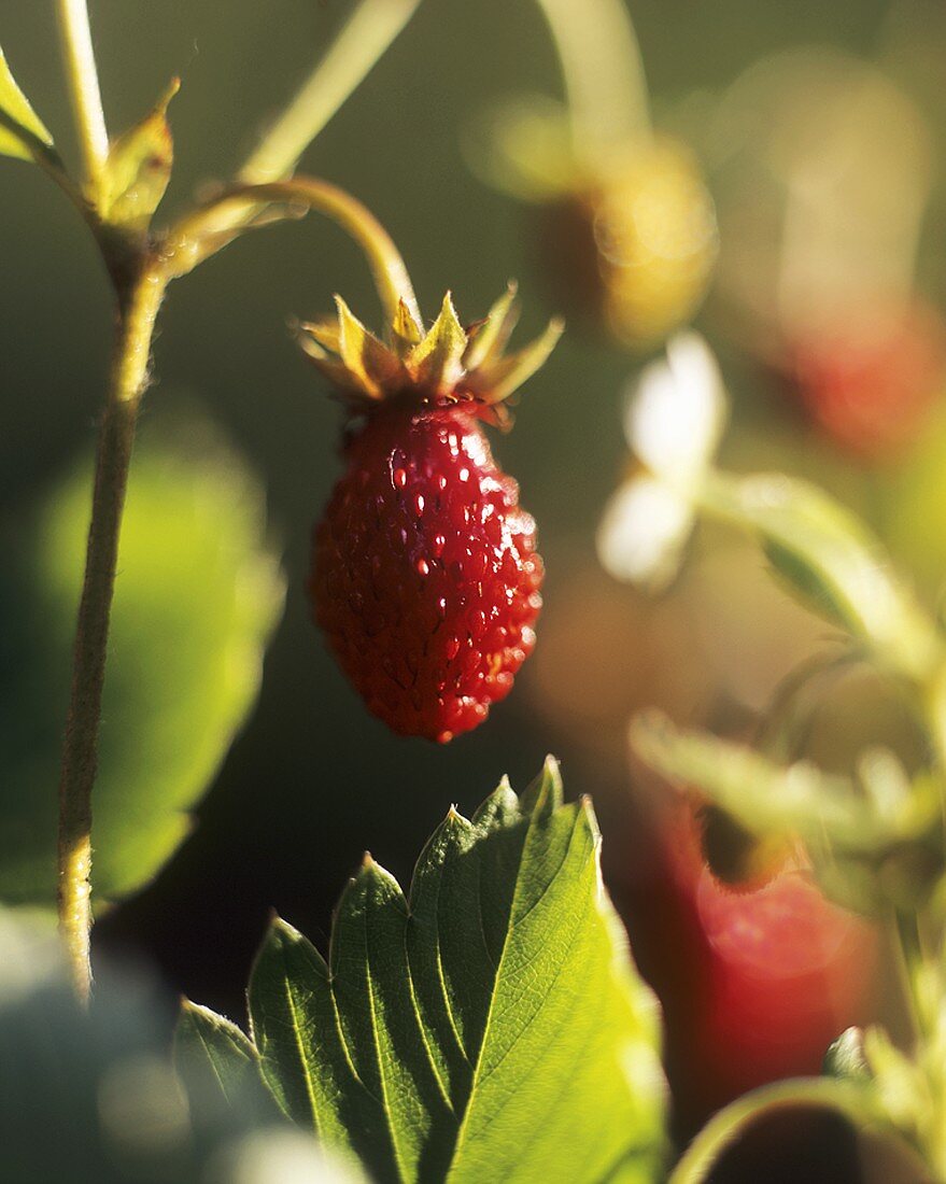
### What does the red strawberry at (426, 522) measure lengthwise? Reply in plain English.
It measures roughly 21 mm.

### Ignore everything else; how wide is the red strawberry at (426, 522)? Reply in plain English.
Probably around 10 mm.

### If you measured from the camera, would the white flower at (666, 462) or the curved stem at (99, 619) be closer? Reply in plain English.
The curved stem is closer.

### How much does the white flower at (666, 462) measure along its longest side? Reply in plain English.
It's 14 mm long.

